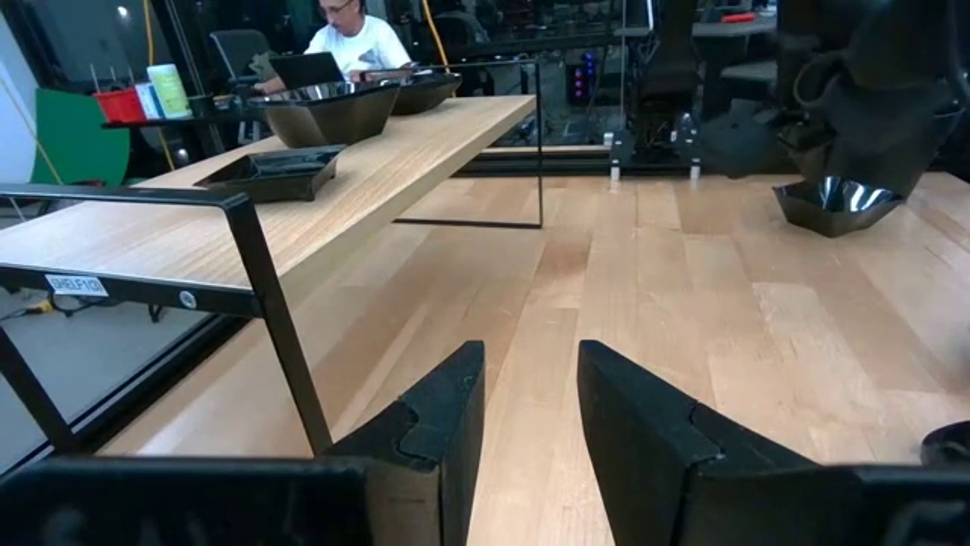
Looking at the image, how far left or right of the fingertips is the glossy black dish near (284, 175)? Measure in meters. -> Estimate: 0.118 meters left.
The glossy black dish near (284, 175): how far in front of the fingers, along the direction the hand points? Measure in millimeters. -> Still 161 millimeters.
